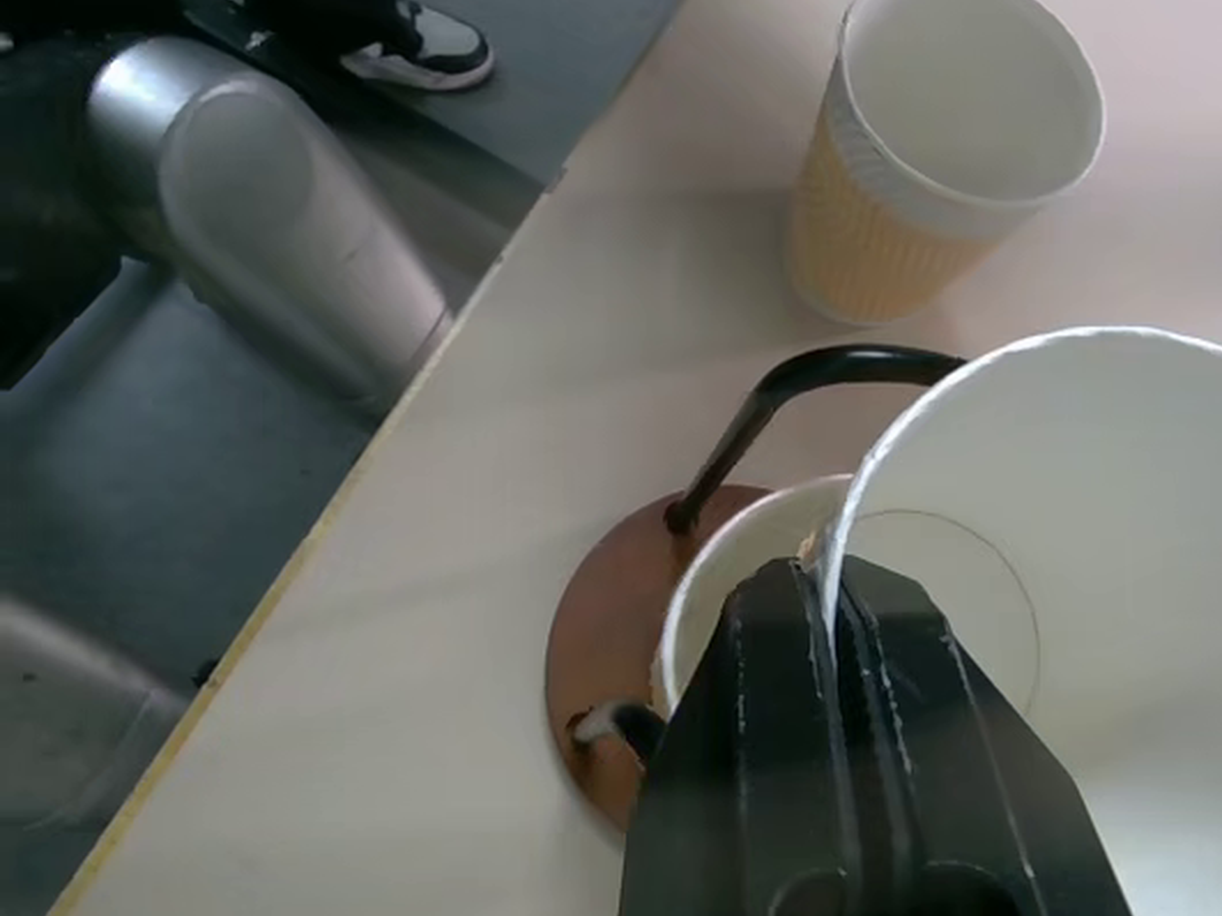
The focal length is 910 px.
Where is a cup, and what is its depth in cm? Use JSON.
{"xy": [963, 104], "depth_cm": 26.4}
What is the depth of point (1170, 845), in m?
0.115
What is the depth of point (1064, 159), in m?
0.243
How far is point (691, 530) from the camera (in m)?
0.262
